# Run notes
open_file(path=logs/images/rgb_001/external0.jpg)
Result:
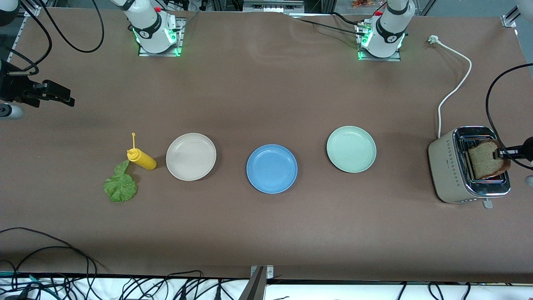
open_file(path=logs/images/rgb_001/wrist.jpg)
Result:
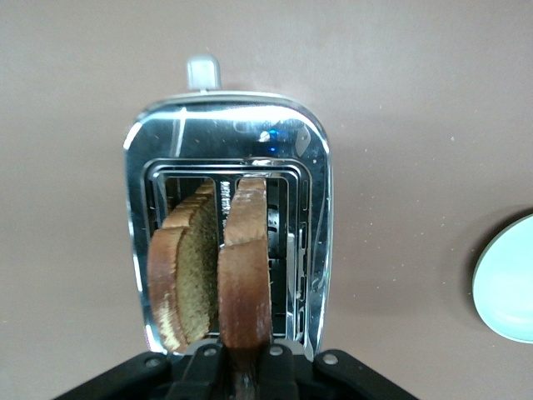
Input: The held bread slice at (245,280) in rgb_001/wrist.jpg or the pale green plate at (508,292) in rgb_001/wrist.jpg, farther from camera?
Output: the pale green plate
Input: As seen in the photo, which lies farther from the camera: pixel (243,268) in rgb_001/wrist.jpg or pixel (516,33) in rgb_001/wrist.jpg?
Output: pixel (516,33) in rgb_001/wrist.jpg
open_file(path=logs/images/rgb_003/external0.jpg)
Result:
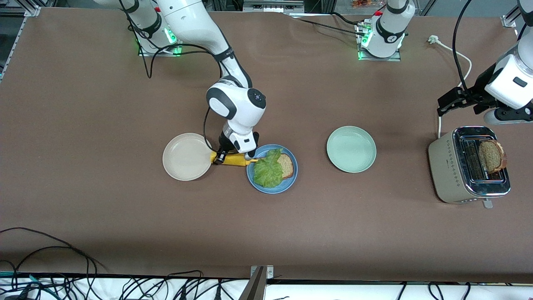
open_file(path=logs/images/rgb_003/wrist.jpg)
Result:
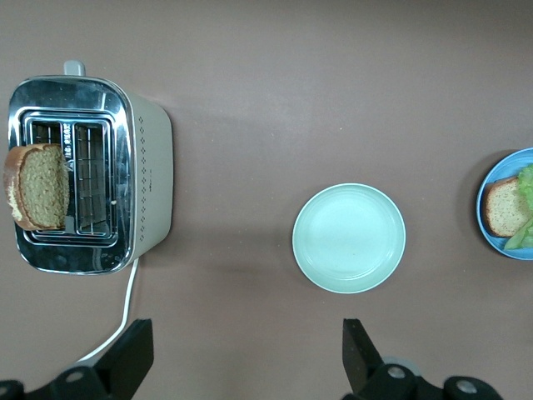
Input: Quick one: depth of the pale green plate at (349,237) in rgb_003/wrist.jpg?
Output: 0.583 m
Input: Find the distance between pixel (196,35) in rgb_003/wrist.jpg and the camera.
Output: 0.548 m
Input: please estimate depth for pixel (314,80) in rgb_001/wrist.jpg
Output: 0.378 m
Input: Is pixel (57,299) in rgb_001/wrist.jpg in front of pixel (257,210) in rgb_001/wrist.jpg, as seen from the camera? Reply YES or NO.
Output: NO
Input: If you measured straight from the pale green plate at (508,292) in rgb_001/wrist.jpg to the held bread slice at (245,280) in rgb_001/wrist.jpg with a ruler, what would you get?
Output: 0.475 m
